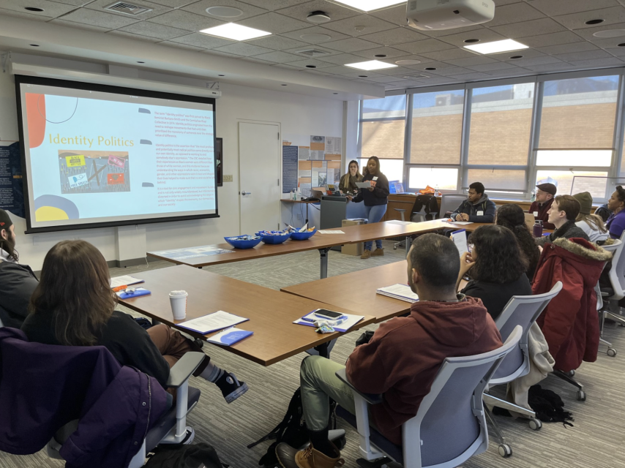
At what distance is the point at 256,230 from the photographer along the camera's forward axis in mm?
8016

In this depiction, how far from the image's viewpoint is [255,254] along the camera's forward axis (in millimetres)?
3588

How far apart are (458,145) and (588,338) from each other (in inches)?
238

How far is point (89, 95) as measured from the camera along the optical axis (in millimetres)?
5625

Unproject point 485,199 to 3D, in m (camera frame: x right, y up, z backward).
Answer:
(2.29, 0.45, -5.78)

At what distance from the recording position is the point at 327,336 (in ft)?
6.28

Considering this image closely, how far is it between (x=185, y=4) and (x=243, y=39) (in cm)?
125

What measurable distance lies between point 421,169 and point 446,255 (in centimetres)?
768

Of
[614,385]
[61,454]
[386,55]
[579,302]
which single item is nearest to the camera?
[61,454]

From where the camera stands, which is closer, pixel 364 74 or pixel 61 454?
pixel 61 454

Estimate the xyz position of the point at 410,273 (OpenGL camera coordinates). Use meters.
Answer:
(0.38, -0.16, -1.71)

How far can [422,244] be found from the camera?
1657 mm

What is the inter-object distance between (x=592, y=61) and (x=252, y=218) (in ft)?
19.0

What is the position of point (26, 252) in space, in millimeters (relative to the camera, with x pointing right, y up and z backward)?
(-3544, -231, -5426)

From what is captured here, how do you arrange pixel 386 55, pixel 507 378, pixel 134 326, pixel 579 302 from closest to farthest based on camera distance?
pixel 134 326
pixel 507 378
pixel 579 302
pixel 386 55

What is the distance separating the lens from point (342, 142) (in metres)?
9.46

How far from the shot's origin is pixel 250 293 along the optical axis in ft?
8.46

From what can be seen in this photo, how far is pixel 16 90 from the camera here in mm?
5066

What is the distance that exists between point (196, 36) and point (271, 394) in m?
4.20

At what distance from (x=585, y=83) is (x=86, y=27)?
7.12 metres

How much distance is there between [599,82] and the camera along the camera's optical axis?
681 cm

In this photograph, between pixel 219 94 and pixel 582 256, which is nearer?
pixel 582 256
